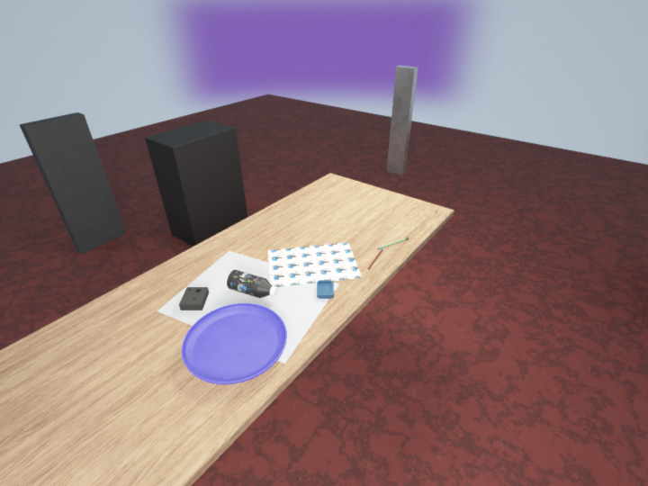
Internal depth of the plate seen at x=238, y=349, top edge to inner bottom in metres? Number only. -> 0.018
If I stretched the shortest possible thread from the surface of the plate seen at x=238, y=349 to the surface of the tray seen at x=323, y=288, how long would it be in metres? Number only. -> 0.145
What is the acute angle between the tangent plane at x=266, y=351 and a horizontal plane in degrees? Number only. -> 0
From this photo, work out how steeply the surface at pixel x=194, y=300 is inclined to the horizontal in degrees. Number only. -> 2
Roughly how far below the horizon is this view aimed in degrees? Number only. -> 34
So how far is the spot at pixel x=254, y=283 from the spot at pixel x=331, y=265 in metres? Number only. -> 0.288
